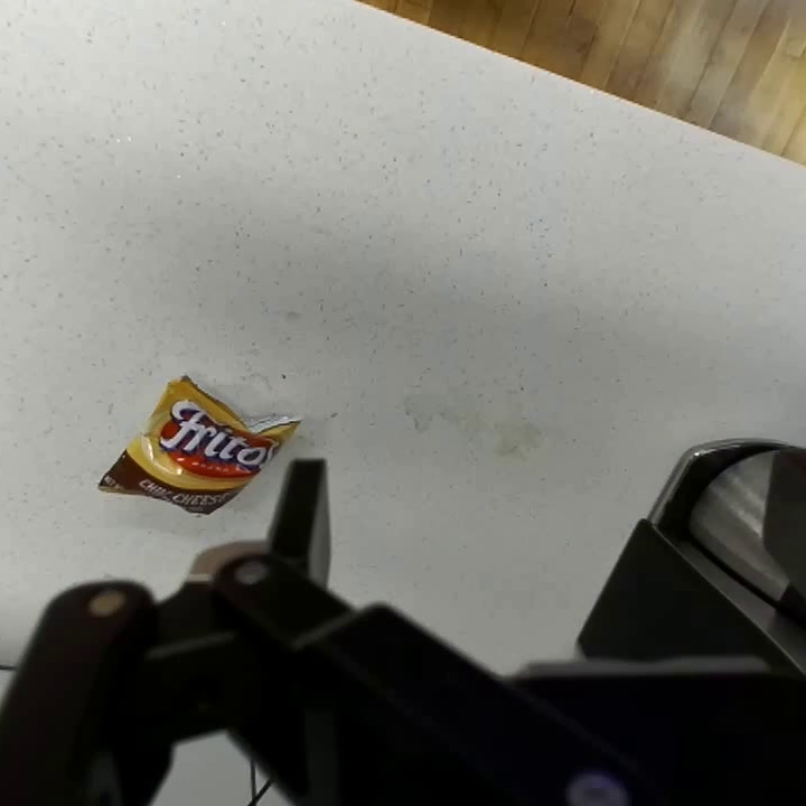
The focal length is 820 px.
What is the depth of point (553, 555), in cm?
80.2
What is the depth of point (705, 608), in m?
0.703
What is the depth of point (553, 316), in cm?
68.1
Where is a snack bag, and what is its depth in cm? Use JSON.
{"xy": [199, 451], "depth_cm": 64.1}
